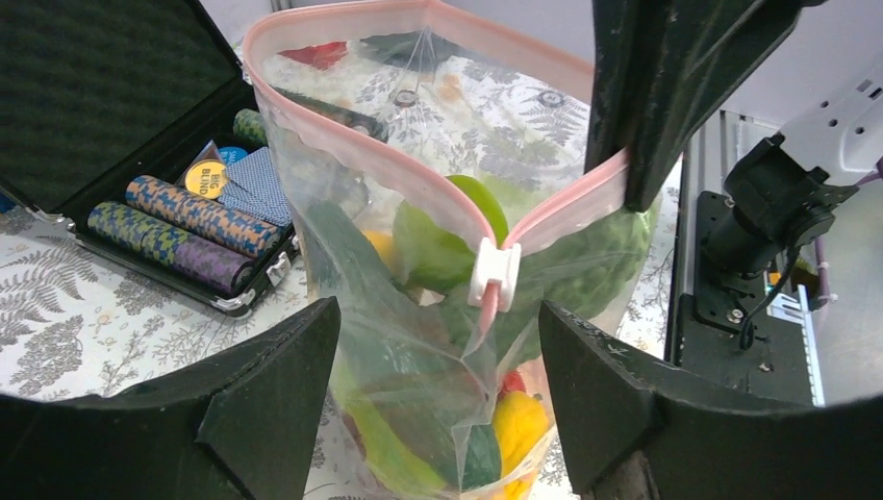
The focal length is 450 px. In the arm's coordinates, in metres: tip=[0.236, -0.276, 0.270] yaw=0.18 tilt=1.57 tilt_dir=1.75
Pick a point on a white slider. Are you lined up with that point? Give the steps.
White slider: pixel (493, 276)
Where the gripper would land if lowered vertically: (424, 489)
Gap right in the image ≈ 0.012 m
Gap up in the image ≈ -0.018 m (measured parallel to the ground, though from here the point appears above the landing spot)
Image right, in the arm's axes = (cos(yaw), sin(yaw)) = (cos(0.18), sin(0.18)) = (0.984, 0.179)
Image up, in the arm's axes = (-sin(yaw), cos(yaw)) = (-0.179, 0.984)
Move = gap right × image right + gap up × image up = 0.012 × (0.984, 0.179) + (-0.018) × (-0.179, 0.984) = (0.015, -0.016) m
New position = tip + move = (0.236, -0.276) + (0.015, -0.016) = (0.251, -0.292) m
Distance to move = √(0.015² + (-0.016)²) = 0.022 m
Lined up (within 0.02 m)? 0.022 ≥ 0.02, so no
